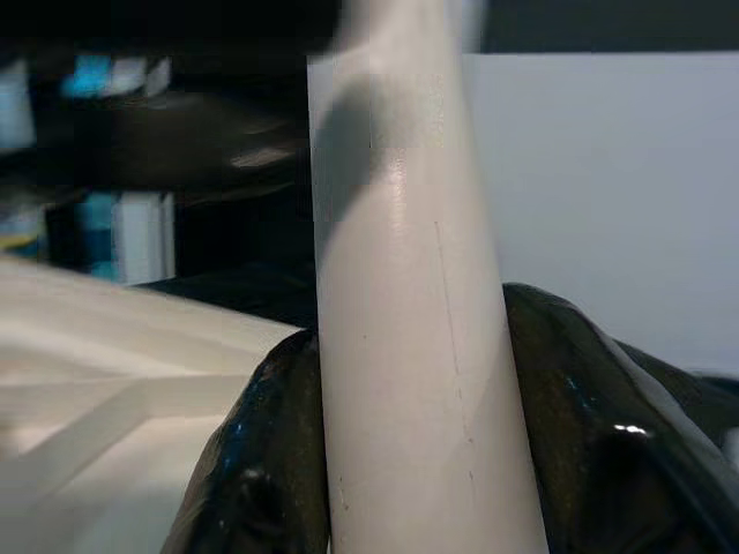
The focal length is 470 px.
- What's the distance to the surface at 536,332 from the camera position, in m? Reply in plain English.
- The surface at 536,332 sits about 0.075 metres away.
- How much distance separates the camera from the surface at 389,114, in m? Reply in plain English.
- Its depth is about 0.083 metres.
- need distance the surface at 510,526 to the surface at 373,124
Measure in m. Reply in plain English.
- Approximately 0.068 metres.
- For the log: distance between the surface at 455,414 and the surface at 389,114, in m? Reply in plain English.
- Looks like 0.052 metres.
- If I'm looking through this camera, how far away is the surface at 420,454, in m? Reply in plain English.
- I'd say 0.067 metres.
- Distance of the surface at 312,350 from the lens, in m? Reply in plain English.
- About 0.083 metres from the camera.
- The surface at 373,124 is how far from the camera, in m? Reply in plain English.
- I'd say 0.083 metres.
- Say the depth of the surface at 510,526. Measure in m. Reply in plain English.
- Around 0.068 metres.
